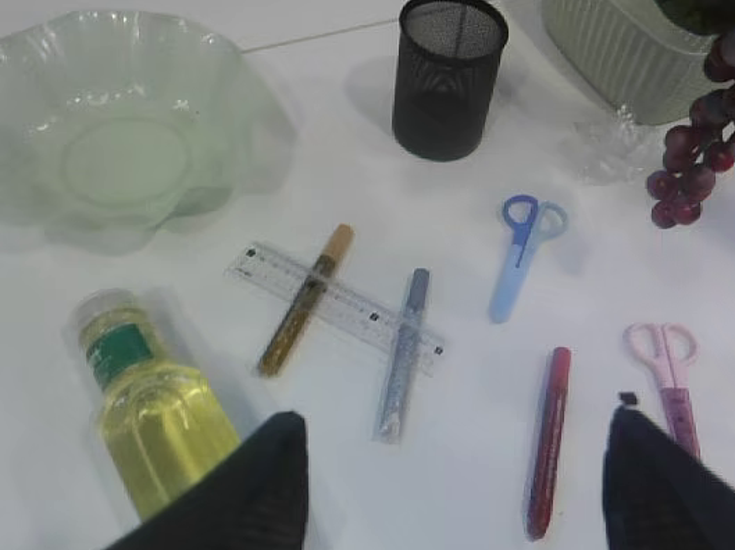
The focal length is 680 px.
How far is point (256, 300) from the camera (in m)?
0.475
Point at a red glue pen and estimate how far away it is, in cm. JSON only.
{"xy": [546, 440], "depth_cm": 43.5}
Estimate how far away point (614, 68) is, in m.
0.606
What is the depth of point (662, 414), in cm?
46.9
